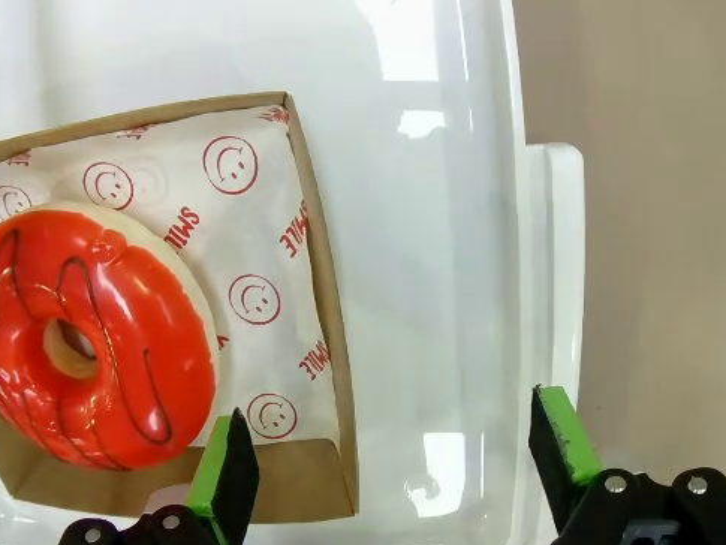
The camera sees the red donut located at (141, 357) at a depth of 143 millimeters.
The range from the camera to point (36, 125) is 154 millimeters.
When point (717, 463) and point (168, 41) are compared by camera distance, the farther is point (717, 463).
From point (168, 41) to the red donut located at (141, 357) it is 94 millimeters.
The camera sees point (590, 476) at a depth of 103 millimeters.
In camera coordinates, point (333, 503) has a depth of 163 millimeters.
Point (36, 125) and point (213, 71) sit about 66 millimeters from each other.
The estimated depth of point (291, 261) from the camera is 162 millimeters.
